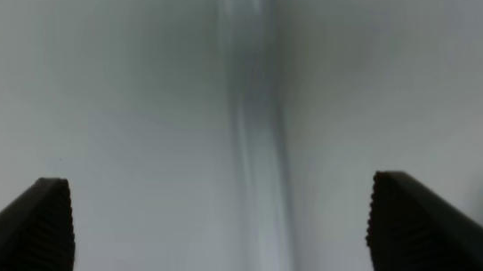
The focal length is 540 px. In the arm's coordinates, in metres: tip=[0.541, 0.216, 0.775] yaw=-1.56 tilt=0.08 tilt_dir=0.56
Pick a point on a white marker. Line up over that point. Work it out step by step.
White marker: pixel (248, 92)
Going straight down, the gripper lands at: (222, 108)
Offset right in the picture ≈ 0.008 m
Offset up in the picture ≈ 0.005 m
Picture right, in the arm's axes = (cos(yaw), sin(yaw)) = (cos(-1.56), sin(-1.56)) = (0.011, -1.000)
Picture up, in the arm's axes = (-sin(yaw), cos(yaw)) = (1.000, 0.011)
Move = offset right × picture right + offset up × picture up = 0.008 × (0.011, -1.000) + 0.005 × (1.000, 0.011) = (0.005, -0.008) m
Target = tip + move = (0.541, 0.216) + (0.005, -0.008) = (0.546, 0.208) m
Length of the move = √(0.005² + (-0.008)²) = 0.009 m
Lined up before the move (within 0.02 m)? 0.009 < 0.02, so yes
